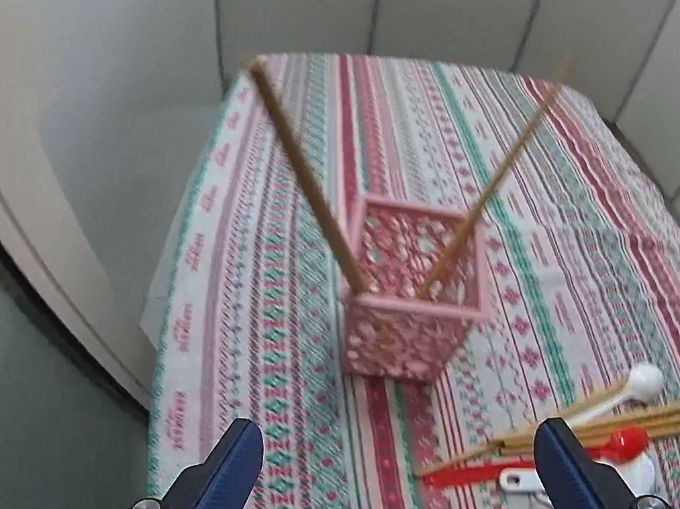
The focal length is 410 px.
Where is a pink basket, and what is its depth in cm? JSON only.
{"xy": [400, 336], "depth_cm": 23.7}
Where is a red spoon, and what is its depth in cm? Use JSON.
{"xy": [623, 444], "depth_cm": 27.8}
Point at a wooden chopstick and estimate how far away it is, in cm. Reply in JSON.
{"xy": [292, 148], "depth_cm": 10.2}
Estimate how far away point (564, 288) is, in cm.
36.7
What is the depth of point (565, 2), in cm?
79.1
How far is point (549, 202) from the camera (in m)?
0.437
